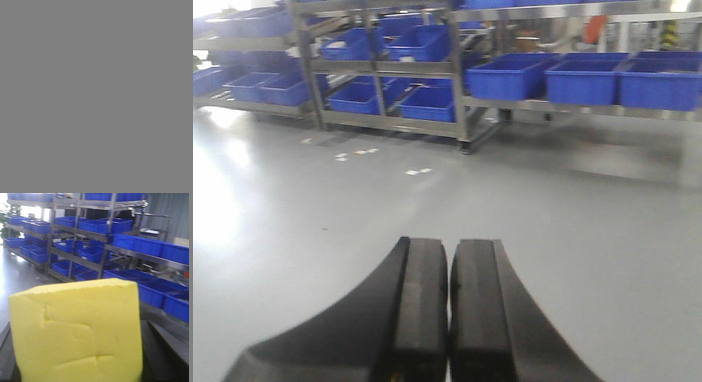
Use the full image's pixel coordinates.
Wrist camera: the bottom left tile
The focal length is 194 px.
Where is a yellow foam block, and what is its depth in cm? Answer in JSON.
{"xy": [76, 326], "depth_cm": 7.8}
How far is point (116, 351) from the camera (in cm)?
8.1
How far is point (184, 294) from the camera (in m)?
2.253
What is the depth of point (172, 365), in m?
0.081
